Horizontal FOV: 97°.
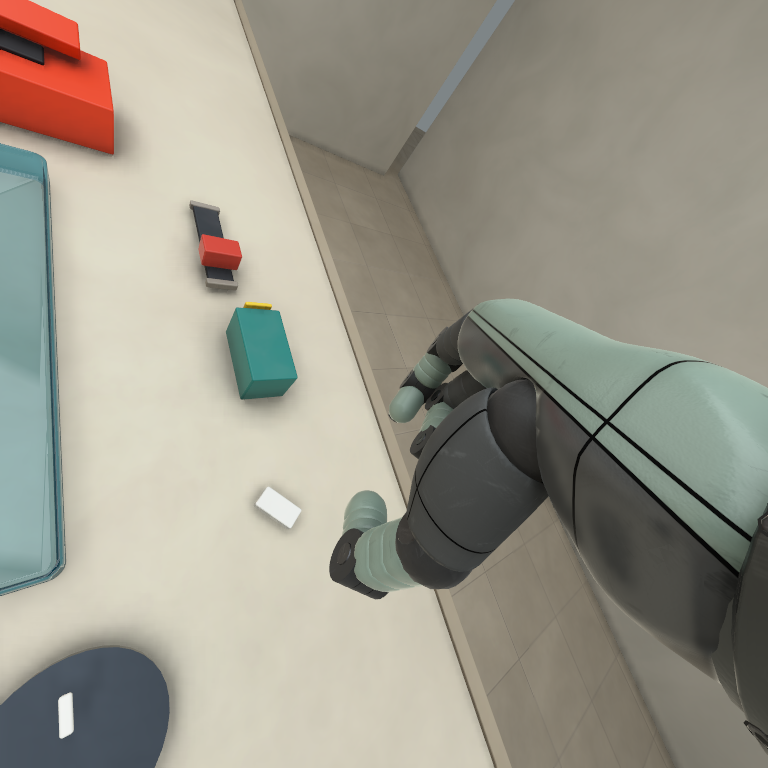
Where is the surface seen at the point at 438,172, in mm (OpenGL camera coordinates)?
(376, 1459, -2345)

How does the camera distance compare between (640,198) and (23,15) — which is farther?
(640,198)

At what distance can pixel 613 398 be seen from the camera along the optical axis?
69 millimetres

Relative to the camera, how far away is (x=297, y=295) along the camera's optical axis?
495 millimetres

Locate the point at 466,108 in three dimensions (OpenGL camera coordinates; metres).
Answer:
(0.521, 1.740, -2.146)

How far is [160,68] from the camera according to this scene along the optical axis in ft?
1.783

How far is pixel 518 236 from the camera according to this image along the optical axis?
1.939m

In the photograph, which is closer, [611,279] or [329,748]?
[329,748]

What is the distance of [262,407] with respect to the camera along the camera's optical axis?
1.276ft

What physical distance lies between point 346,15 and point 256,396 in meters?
2.166

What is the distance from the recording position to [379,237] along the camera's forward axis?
2.097 m

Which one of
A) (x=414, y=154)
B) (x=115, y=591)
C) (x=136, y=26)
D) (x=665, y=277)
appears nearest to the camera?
(x=115, y=591)

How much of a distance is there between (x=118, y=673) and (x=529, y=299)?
2.070 meters

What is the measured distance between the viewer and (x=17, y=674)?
0.217 meters

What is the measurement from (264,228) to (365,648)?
21.89 inches

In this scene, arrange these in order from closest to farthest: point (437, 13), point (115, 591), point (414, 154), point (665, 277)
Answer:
point (115, 591)
point (665, 277)
point (437, 13)
point (414, 154)

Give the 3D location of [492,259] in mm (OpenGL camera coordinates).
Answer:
(662, 759, -2073)

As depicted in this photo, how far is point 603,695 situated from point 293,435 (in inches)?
78.82

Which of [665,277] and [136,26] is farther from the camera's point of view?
[665,277]

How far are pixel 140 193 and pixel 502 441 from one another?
21.04 inches

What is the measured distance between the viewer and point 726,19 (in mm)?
1274

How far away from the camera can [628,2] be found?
1493 millimetres

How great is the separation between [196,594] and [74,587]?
8.2cm
